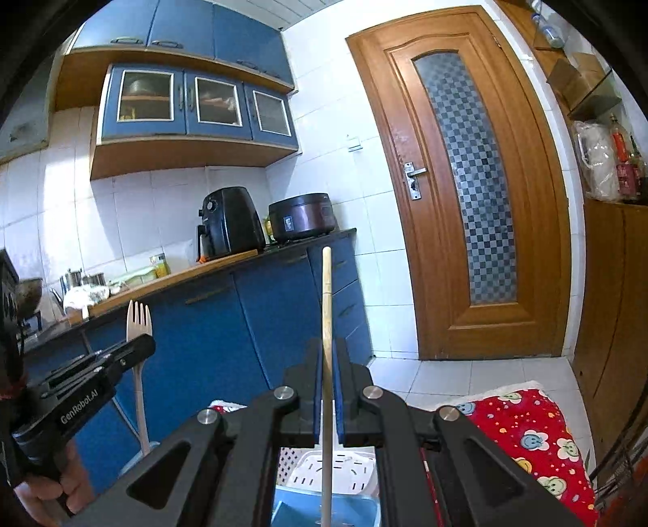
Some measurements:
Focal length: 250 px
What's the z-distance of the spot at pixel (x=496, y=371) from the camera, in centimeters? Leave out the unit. 97.5
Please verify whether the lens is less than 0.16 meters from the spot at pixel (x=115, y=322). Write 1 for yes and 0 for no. 0
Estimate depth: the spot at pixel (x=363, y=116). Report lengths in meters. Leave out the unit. 1.070
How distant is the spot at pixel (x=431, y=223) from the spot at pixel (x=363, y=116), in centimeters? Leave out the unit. 66.0
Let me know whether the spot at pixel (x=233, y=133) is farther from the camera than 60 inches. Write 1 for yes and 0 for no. 0
